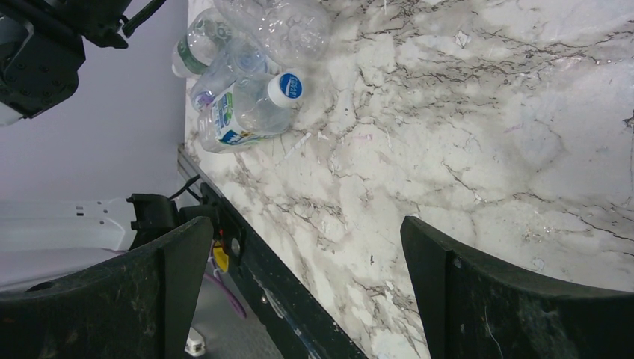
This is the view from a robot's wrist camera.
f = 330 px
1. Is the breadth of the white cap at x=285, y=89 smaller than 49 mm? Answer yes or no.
Yes.
